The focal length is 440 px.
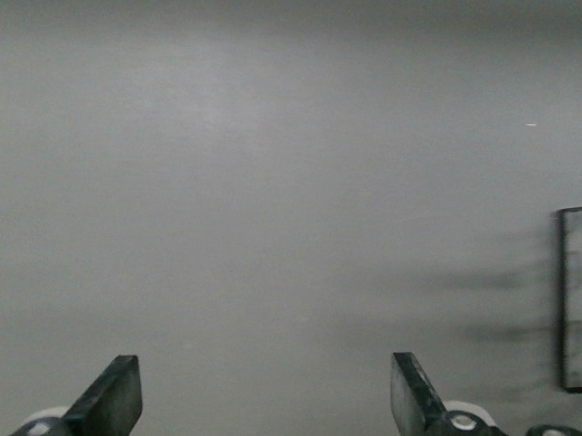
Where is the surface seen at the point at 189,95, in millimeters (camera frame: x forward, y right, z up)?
(532, -124, 150)

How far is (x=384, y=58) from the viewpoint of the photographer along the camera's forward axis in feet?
1.66

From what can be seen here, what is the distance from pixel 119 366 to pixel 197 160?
42.2cm

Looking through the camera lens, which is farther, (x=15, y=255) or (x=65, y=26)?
(x=15, y=255)

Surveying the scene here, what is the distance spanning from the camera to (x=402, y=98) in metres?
0.51

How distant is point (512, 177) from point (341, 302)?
253mm

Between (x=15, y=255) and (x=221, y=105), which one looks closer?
(x=221, y=105)

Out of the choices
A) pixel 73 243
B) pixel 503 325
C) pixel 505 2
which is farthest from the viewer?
pixel 73 243

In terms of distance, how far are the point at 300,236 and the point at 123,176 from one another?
0.778ft

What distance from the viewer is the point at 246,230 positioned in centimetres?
54.5

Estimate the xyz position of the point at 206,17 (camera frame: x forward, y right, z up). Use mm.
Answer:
(519, -101, 241)

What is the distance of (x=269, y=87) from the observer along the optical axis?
0.52m

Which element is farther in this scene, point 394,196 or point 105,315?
point 105,315

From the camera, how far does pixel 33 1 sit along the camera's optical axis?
1.758 feet

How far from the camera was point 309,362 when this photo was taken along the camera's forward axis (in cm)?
55.8

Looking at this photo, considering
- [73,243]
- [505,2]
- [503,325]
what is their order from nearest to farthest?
[505,2] < [503,325] < [73,243]

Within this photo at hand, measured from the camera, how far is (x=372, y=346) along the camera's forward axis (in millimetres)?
548

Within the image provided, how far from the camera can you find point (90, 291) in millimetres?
574

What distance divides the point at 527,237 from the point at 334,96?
0.29 meters

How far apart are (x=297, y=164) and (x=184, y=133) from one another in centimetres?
14.6

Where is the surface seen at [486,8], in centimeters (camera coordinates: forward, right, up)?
(48.9, 22.3, 24.0)

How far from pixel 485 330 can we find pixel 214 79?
454 millimetres

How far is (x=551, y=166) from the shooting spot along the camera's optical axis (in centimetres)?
50.2
